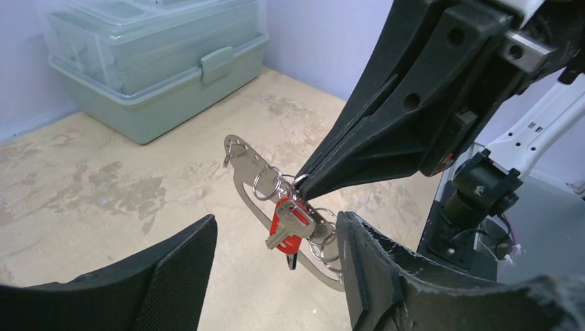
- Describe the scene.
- A black robotic gripper reaches over a light wood-look table, where a key with a red tag hangs among metal rings on a flat grey holder. A pale green storage box with a clear lid sits at the back against a light wall. Part of another dark mechanical device is visible on the right.
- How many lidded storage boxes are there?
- There is one lidded storage box.
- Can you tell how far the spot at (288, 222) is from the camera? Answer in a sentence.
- The z-distance from the camera to the spot at (288, 222) is 17cm.
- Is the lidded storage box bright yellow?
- No, it's pale green.
